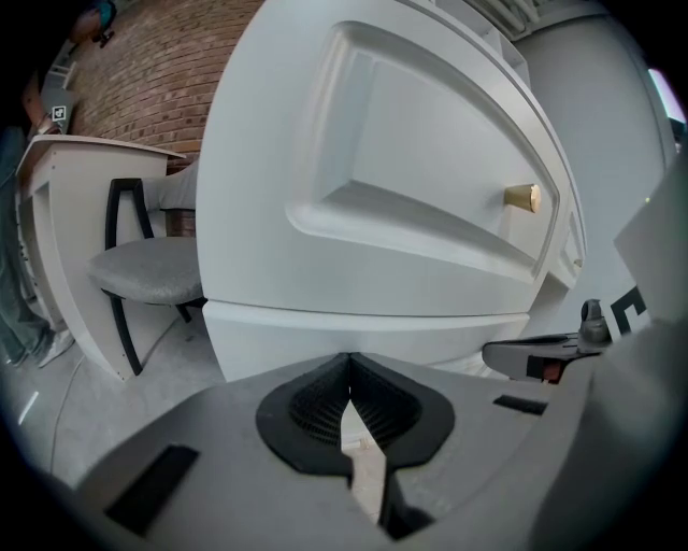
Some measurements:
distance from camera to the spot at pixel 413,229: 88 mm.
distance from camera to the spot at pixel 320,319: 107 mm.
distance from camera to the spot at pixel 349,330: 111 mm.
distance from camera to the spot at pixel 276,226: 71 mm.
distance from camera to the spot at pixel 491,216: 90 mm.
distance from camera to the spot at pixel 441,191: 78 mm.
